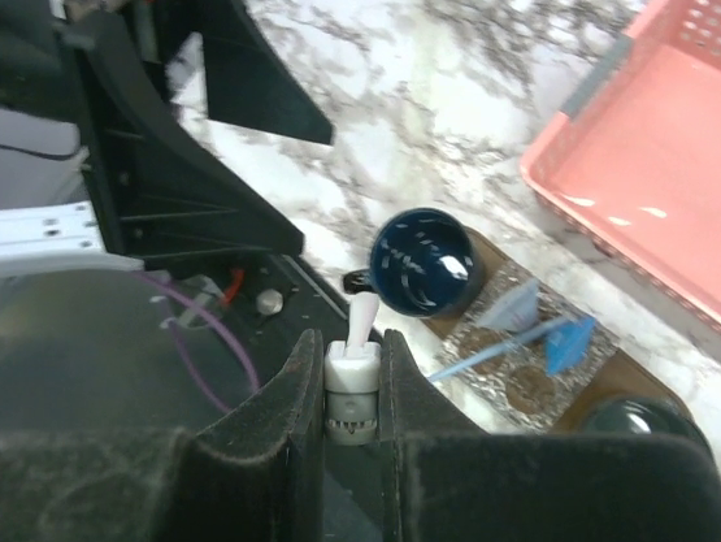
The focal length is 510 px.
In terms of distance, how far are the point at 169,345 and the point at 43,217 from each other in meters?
0.226

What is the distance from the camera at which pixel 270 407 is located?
0.090 metres

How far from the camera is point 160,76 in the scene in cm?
24.9

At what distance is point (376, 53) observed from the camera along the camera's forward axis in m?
0.580

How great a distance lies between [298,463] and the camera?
0.066 metres

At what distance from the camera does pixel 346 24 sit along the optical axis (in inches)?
23.60

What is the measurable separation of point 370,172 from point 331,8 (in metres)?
0.215

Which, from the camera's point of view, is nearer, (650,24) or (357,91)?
(650,24)

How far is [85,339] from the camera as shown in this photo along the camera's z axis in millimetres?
665

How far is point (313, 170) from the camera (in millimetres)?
588

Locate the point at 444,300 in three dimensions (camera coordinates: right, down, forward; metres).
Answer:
(0.079, 0.028, 0.475)

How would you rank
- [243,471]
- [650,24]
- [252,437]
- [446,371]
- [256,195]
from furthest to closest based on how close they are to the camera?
[650,24] > [446,371] > [256,195] > [252,437] > [243,471]

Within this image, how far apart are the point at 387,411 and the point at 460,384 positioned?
430 millimetres

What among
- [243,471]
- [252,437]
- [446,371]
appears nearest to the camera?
[243,471]

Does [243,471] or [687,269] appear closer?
[243,471]

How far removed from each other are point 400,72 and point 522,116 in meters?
0.147

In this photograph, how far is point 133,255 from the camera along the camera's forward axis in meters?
0.227

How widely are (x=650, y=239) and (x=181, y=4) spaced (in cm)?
41.9

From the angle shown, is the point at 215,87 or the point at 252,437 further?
the point at 215,87

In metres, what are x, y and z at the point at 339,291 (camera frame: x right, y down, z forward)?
(-0.022, 0.023, 0.557)

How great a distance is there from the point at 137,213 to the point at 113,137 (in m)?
0.035

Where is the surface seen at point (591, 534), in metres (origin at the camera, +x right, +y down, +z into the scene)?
(0.013, 0.015, 0.029)

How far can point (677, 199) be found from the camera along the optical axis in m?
0.449
